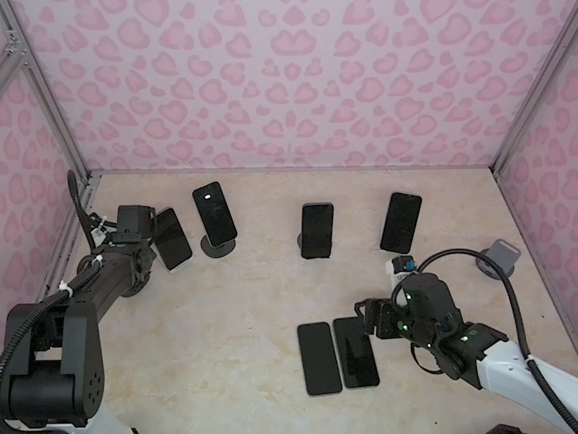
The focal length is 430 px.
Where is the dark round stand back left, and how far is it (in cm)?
(220, 251), 104.4 cm
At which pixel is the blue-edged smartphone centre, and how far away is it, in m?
(317, 218), 0.976 m
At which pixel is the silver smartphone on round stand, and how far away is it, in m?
(210, 201), 0.974 m
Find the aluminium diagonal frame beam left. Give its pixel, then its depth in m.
(8, 62), 0.881 m
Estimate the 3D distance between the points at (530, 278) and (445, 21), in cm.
62.1
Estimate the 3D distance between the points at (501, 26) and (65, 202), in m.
1.163
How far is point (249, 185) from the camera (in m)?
1.198
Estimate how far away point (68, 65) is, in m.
1.004
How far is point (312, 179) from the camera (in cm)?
121.4
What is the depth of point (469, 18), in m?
0.944
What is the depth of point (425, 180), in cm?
121.9
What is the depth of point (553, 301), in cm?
101.0
